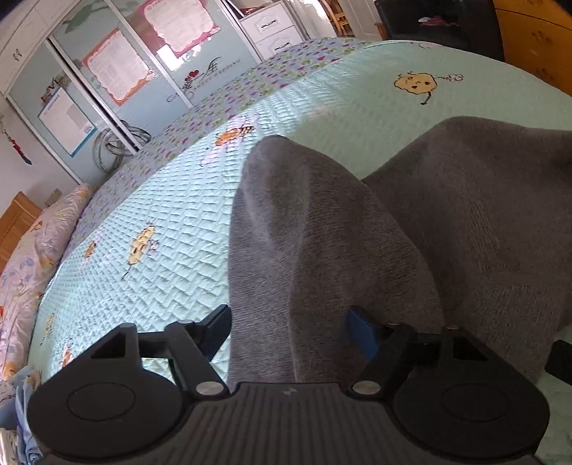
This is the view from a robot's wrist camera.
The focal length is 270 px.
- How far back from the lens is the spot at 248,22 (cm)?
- It's 154.1 cm away.
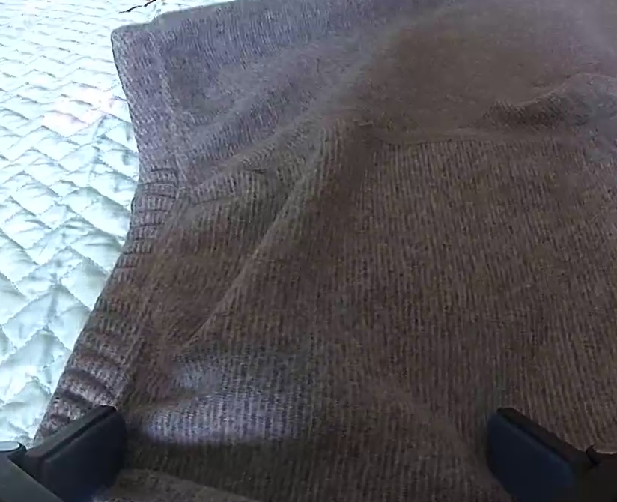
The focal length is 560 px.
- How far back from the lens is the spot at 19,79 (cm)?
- It's 36.5 cm away.
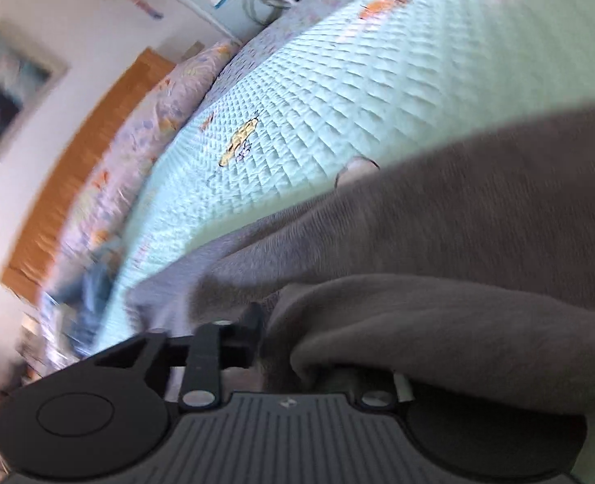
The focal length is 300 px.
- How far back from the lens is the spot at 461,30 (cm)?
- It's 20.6 cm away.
